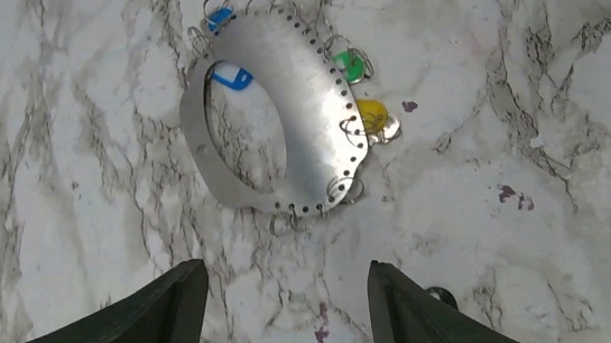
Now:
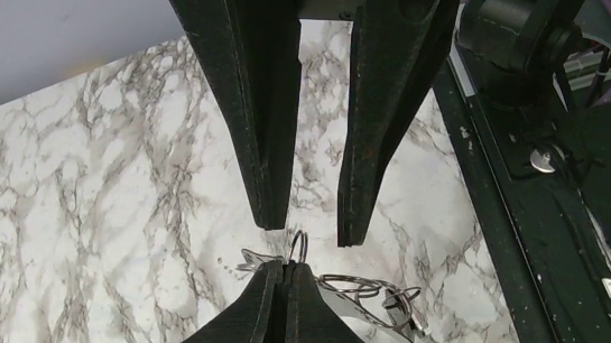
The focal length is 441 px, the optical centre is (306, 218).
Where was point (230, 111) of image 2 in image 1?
moved
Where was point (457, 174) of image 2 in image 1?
out of view
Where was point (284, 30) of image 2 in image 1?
moved
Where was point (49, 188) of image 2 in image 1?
out of view
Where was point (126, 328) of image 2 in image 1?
[97, 143]
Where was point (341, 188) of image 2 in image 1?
moved
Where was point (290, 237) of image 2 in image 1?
[326, 8]
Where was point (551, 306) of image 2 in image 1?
out of view
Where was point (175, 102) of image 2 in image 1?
out of view
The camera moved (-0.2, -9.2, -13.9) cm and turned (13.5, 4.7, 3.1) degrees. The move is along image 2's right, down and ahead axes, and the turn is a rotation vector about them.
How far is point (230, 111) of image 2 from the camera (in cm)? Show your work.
In image 1: it moved, so can't triangulate
Estimated depth: about 12.1 cm
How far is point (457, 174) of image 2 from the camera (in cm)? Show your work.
In image 1: out of view, so can't triangulate
Estimated depth: about 44.5 cm
